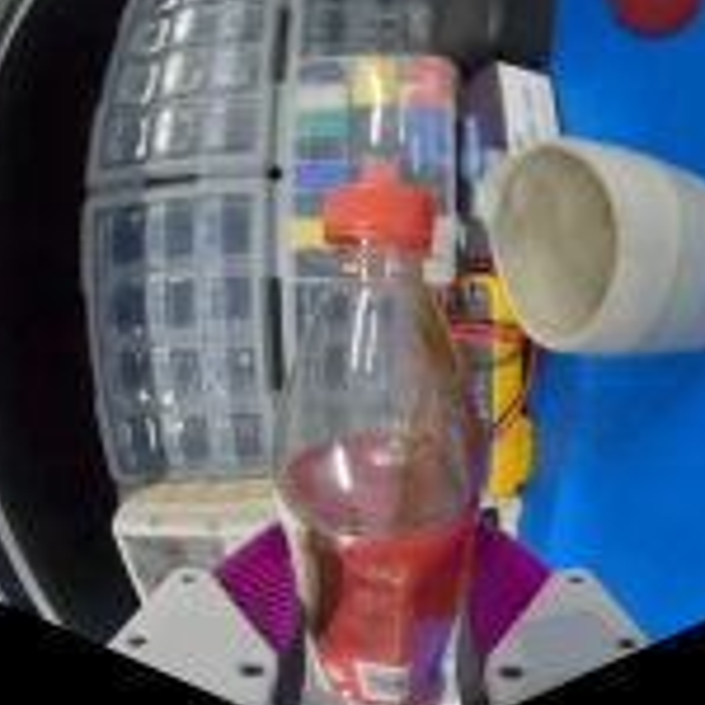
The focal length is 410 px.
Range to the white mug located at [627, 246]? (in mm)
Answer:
89 mm
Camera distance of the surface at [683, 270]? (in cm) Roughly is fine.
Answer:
9 cm
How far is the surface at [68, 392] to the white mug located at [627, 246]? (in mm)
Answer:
480 mm
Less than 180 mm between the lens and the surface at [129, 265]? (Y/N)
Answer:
N
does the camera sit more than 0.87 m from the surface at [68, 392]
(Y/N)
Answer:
N
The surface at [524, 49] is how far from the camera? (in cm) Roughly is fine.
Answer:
21 cm
